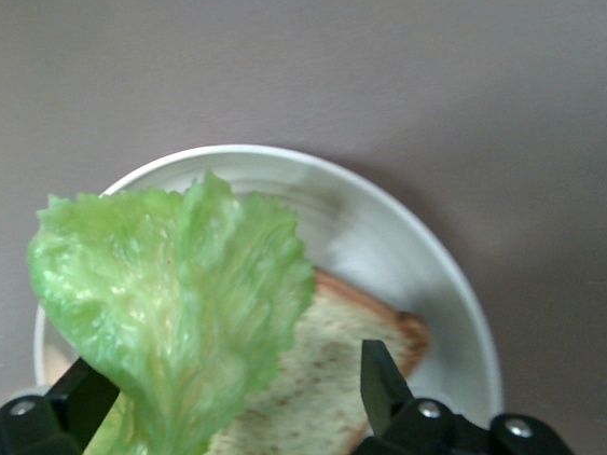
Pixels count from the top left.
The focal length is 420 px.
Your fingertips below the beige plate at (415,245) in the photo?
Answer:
yes
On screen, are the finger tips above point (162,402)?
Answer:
yes
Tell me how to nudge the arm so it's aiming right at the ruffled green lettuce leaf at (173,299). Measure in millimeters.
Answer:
left 18, up 36
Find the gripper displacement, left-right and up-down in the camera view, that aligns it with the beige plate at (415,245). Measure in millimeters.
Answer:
right 69, up 40
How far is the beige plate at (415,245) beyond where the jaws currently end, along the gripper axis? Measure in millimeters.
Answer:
8
